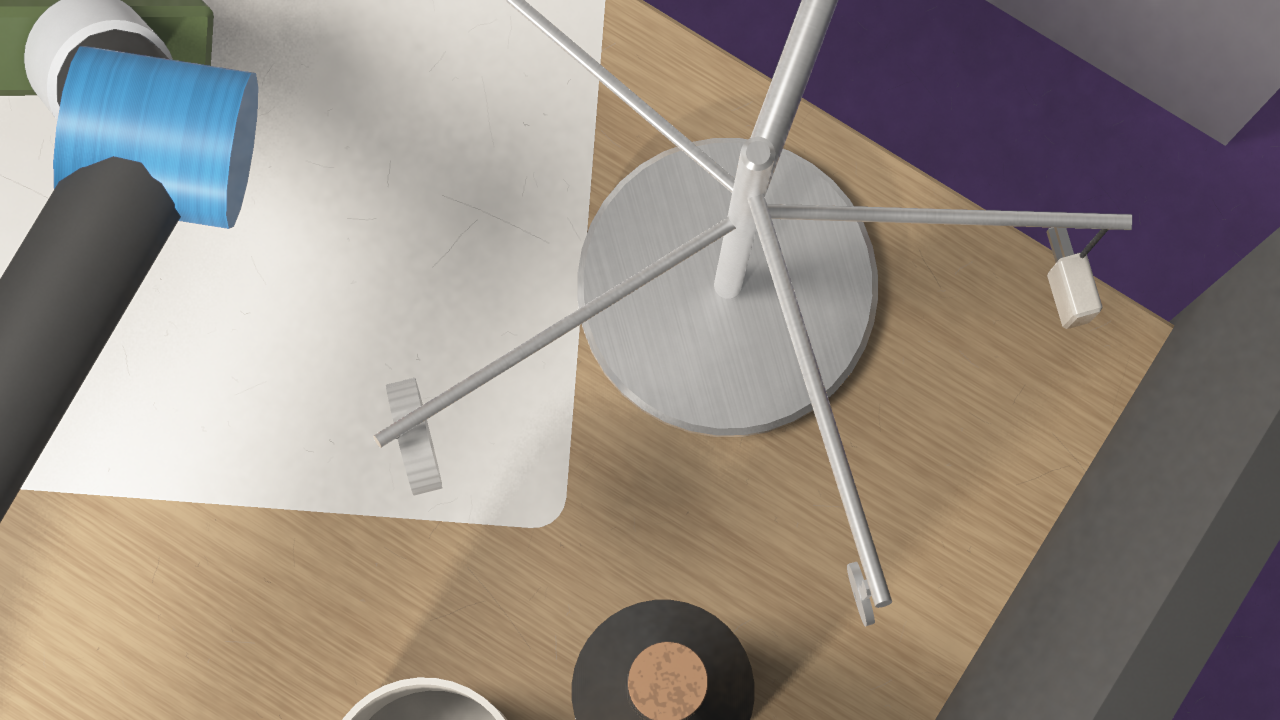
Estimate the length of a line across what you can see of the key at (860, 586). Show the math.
True size ≈ 2.5 cm
Edge pixels: (853, 562), (871, 624)
Size in the image = sqrt((871 - 853)^2 + (624 - 562)^2) = 65 px
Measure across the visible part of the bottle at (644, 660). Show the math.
True size ≈ 7.0 cm
Edge pixels: (577, 660), (748, 660)
Size in the image = 748 - 577 = 171 px
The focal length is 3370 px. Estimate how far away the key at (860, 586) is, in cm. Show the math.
Depth = focal length * true size / size in the image = 3370 * 2.5 / 65 = 129.6 cm
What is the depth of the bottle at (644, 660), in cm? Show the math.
Depth = focal length * true size / size in the image = 3370 * 7.0 / 171 = 138.0 cm
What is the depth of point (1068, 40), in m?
2.431
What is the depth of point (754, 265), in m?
1.592
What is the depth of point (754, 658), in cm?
158.2
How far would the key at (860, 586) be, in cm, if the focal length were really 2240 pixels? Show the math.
Depth = focal length * true size / size in the image = 2240 * 2.5 / 65 = 86.2 cm
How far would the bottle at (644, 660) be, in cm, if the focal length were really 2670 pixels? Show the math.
Depth = focal length * true size / size in the image = 2670 * 7.0 / 171 = 109.3 cm
